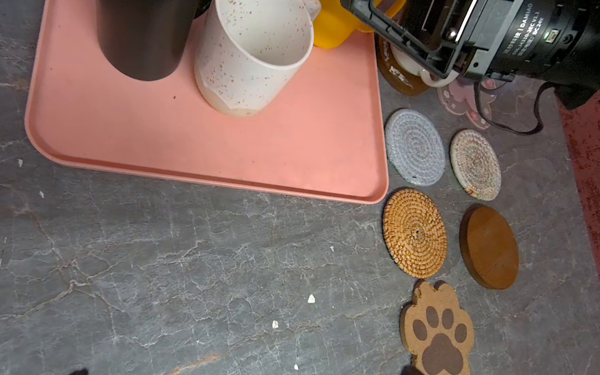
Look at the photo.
(1) distance from camera to the surface at (574, 64)?
Solution: 270mm
(2) How far away from the viewer does the surface at (525, 294) sit?
Solution: 522mm
(3) Between the surface at (95, 338) and the surface at (420, 229), how far is it?
Solution: 385mm
(4) Which one is farther, camera-wise: the surface at (420, 229) or the surface at (95, 338)?
Solution: The surface at (420, 229)
(5) How far away from the viewer does the surface at (82, 218) sit?
Solution: 231mm
(6) Is the surface at (215, 140) farther from the camera than the surface at (33, 174), or is it the other way around?
Solution: The surface at (215, 140)
